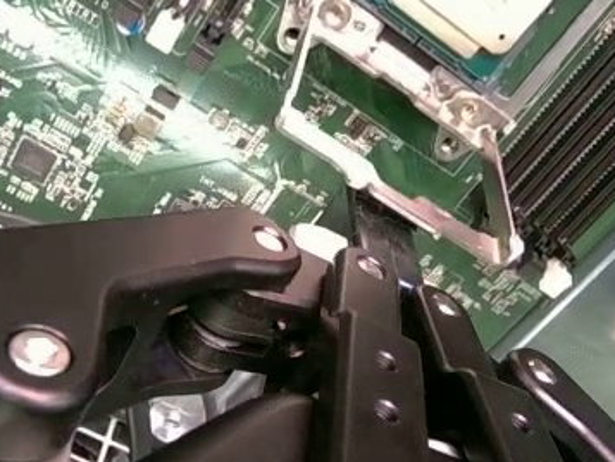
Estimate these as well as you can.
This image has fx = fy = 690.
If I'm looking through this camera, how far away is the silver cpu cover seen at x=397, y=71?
About 188 mm from the camera.
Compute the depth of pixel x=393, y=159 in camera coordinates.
Somewhere near 207 mm.
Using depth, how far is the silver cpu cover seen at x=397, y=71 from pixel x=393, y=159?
It comes to 29 mm.
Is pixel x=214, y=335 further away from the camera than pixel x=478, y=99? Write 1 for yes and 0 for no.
0
